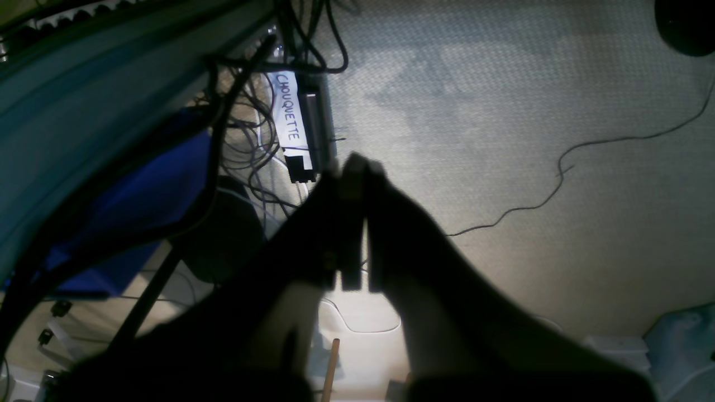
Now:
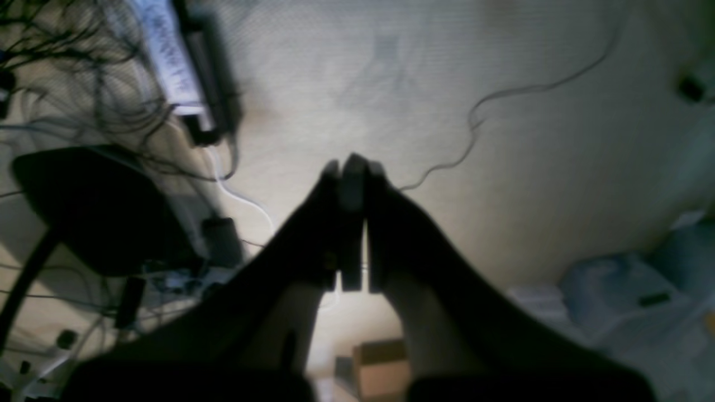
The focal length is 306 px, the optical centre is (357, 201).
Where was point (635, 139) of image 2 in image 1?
out of view
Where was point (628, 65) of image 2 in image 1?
out of view
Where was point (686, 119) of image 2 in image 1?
out of view
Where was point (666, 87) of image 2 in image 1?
out of view
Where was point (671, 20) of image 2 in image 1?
out of view
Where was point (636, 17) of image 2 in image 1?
out of view
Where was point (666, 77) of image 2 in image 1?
out of view
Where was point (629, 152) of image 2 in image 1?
out of view
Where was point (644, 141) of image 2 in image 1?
out of view
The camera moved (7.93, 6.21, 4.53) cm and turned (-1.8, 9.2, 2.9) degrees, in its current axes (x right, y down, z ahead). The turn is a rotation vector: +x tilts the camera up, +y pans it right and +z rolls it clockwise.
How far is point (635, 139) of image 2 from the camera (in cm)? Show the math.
Same point in image 1: out of view, so can't triangulate
Depth ≈ 38.0 cm
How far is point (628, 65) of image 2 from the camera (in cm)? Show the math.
Same point in image 1: out of view, so can't triangulate
Depth ≈ 31.8 cm
